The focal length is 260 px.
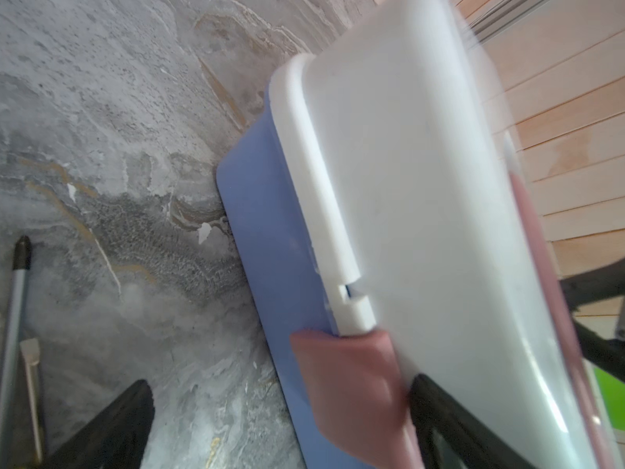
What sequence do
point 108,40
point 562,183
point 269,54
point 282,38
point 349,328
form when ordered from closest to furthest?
1. point 349,328
2. point 108,40
3. point 269,54
4. point 282,38
5. point 562,183

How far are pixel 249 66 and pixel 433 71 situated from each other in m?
0.171

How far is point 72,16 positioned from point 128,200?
91mm

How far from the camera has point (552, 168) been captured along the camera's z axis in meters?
0.597

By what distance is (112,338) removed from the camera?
0.341 feet

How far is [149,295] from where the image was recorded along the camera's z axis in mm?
118

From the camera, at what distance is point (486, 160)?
0.083 metres

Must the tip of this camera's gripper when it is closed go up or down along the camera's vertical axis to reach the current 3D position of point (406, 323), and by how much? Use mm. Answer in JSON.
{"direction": "up", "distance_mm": 24}

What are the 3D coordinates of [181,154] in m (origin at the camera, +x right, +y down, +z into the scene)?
(-0.077, -0.043, 0.147)

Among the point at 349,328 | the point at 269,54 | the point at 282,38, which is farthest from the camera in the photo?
the point at 282,38

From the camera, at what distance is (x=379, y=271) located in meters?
0.099

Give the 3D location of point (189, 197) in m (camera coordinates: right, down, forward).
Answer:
(-0.072, -0.020, 0.145)

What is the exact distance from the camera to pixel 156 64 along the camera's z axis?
0.148m

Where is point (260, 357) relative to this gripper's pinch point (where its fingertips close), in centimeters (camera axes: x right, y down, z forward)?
(-2.0, 1.7, 6.4)

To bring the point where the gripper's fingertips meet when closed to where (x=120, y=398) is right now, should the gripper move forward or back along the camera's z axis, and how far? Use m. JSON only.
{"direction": "back", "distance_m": 0.018}

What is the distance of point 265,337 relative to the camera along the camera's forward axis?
16.2 cm

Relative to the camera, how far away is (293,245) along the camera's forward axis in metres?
0.124

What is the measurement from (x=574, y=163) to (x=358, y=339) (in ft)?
2.287

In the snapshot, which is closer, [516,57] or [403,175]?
[403,175]

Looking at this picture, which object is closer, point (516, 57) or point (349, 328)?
point (349, 328)

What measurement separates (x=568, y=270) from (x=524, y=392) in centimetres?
66.7

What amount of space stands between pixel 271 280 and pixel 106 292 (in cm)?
7.8

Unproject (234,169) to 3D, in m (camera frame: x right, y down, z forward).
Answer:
(-0.044, -0.033, 0.142)

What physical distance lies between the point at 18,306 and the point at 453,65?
0.537ft

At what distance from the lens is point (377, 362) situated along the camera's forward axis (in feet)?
0.321

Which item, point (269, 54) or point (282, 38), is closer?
point (269, 54)

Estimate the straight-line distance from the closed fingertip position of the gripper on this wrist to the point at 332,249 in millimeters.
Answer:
53
